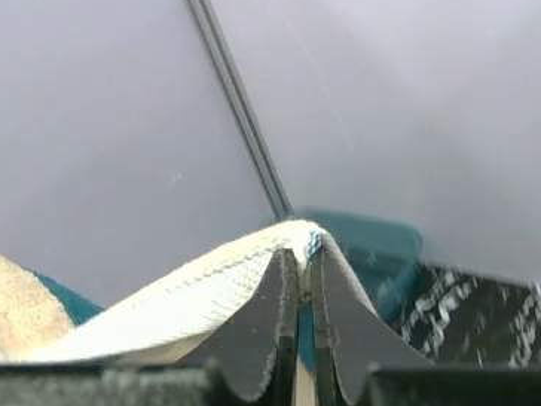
How much extra depth does the spot at pixel <73, 189> have over the spot at pixel <0, 287>?
A. 30cm
B. 7cm
C. 61cm
D. 15cm
=> C. 61cm
depth from camera for the spot at pixel <109, 165>
A. 95cm
B. 970cm
C. 206cm
D. 447cm
=> A. 95cm
I want to know how far the spot at pixel <327, 156> is from the camera.
A. 26cm
B. 66cm
C. 106cm
D. 41cm
=> C. 106cm
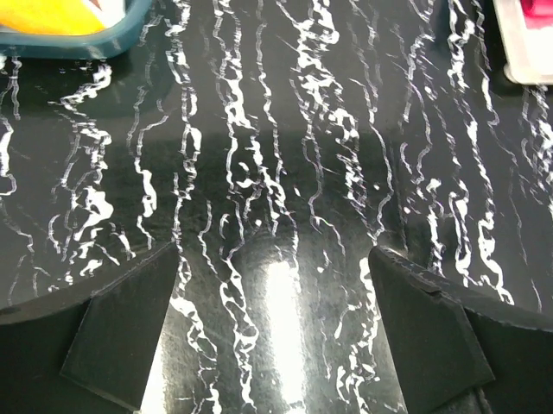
How much extra depth does the spot at pixel <447, 126> have over the spot at pixel <88, 83>?
A. 17cm
B. 8cm
=> B. 8cm
depth from camera for the spot at pixel <535, 228>
A. 45cm
B. 95cm
=> A. 45cm
I want to know how far the spot at pixel <445, 214> is from the camera.
A. 23cm
B. 43cm
=> B. 43cm
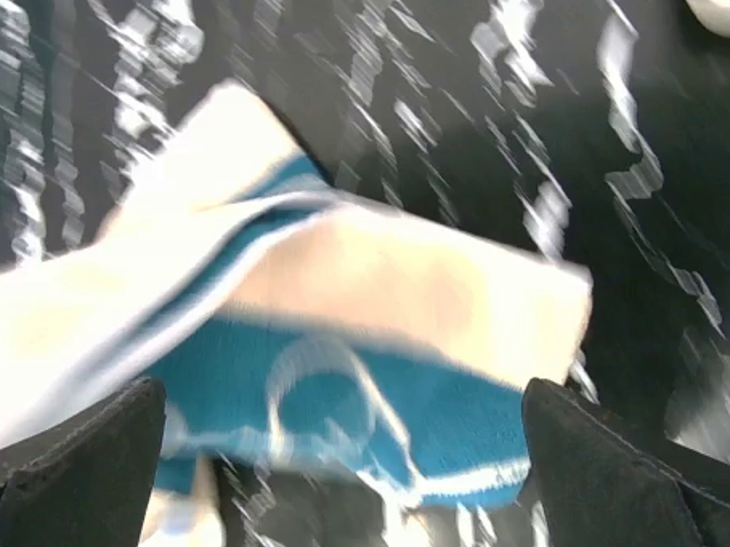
depth from camera for the spot at pixel <334, 427>
A. 52cm
B. 29cm
C. 169cm
D. 94cm
=> B. 29cm
I want to know how far the spot at pixel <344, 518> is from the camera.
A. 66cm
B. 31cm
C. 6cm
D. 14cm
=> B. 31cm
